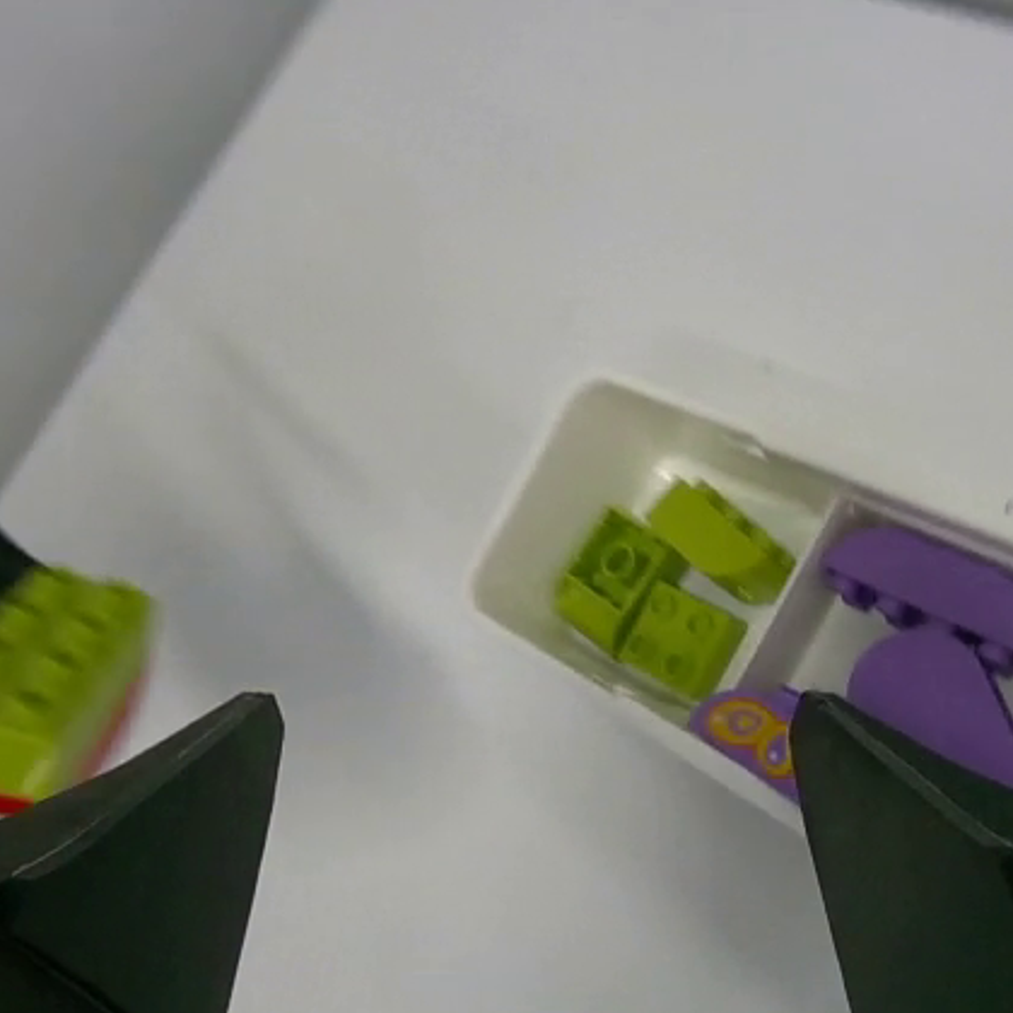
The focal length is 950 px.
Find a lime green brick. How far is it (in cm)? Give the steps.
Pixel: (719, 541)
Edges: (700, 570), (744, 516)
Span in the image = √((744 − 700)² + (570 − 516)²) = 70 px
Actual span ≈ 2.4 cm
Depth = focal length × actual span ÷ span in the image = 950 × 2.4 ÷ 70 = 32.6 cm
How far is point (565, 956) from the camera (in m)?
0.334
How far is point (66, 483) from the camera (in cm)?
60.1
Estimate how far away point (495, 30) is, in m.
0.500
